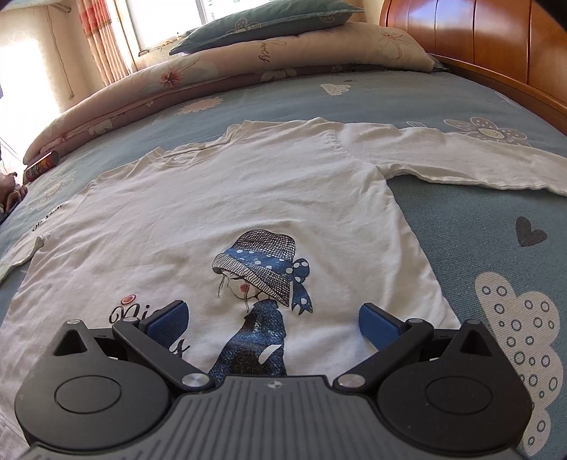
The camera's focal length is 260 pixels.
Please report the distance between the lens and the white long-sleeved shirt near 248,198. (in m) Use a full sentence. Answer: The white long-sleeved shirt near 248,198 is at a depth of 0.251m.
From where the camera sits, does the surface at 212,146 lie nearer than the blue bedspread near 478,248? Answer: no
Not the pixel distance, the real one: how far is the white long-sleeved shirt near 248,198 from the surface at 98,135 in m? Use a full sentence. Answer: As the crow flies, the white long-sleeved shirt near 248,198 to the surface at 98,135 is 1.011m.
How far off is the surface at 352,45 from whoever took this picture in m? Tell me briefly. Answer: Measured from the camera, the surface at 352,45 is 0.655m away.
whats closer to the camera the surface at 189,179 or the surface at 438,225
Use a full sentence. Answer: Between the surface at 189,179 and the surface at 438,225, the lens is nearest to the surface at 438,225.
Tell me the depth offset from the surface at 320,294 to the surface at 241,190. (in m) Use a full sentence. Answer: The distance from the camera to the surface at 241,190 minus the distance to the surface at 320,294 comes out to 0.103m.
